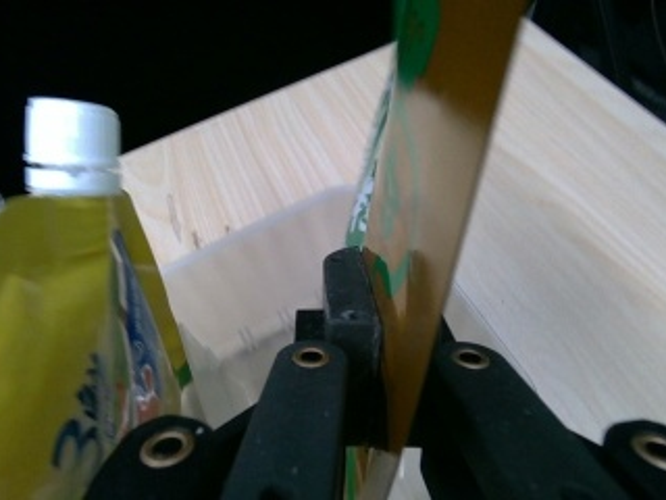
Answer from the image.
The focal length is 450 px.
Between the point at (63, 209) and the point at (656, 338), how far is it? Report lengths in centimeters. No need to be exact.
29
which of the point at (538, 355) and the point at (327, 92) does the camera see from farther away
point at (327, 92)
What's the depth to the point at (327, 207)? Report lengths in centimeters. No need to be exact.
22
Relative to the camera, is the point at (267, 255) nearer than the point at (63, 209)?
no
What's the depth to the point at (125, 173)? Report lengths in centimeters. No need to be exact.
36
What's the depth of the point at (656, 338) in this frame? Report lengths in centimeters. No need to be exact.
25
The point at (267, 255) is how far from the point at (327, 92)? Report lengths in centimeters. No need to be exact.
21
